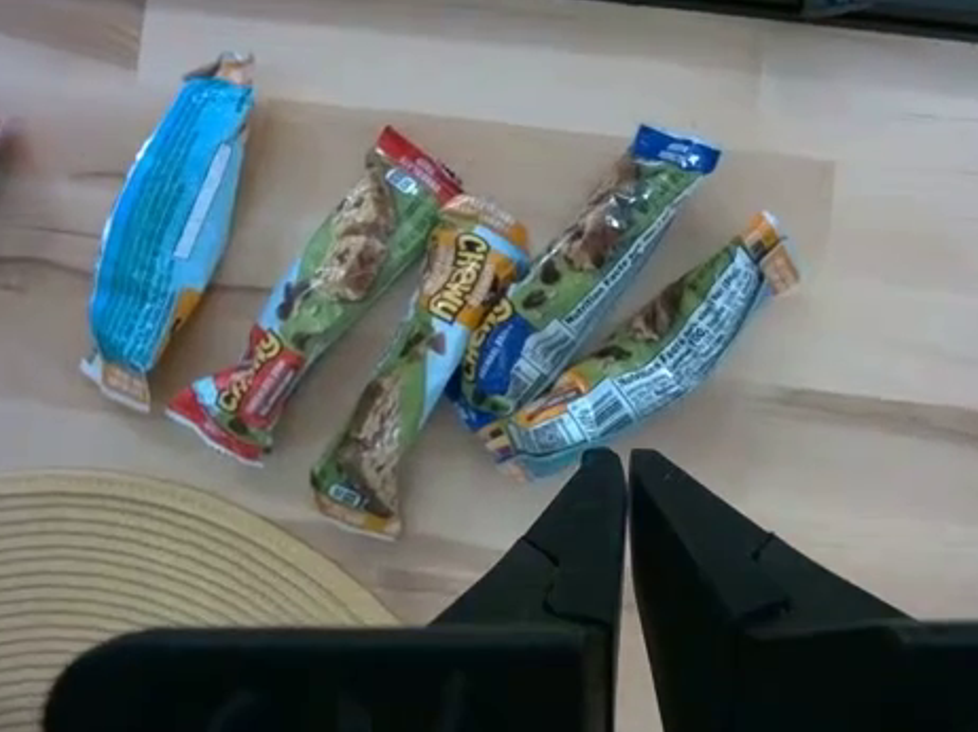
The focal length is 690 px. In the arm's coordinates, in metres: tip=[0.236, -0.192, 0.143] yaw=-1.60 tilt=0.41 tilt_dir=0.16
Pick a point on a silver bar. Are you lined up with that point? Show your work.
Silver bar: pixel (640, 362)
Spot straight below the gripper: (632, 435)
Offset right in the picture ≈ 0.002 m
Offset up in the picture ≈ 0.027 m
Picture right, in the arm's axes = (cos(yaw), sin(yaw)) = (cos(-1.60), sin(-1.60)) = (-0.029, -1.000)
Picture up, in the arm's axes = (-sin(yaw), cos(yaw)) = (1.000, -0.029)
Move = offset right × picture right + offset up × picture up = 0.002 × (-0.029, -1.000) + 0.027 × (1.000, -0.029) = (0.027, -0.003) m
Target = tip + move = (0.236, -0.192) + (0.027, -0.003) = (0.263, -0.195) m
Length of the move = √(0.027² + (-0.003)²) = 0.027 m
Lined up (within 0.02 m)? 0.027 ≥ 0.02, so no
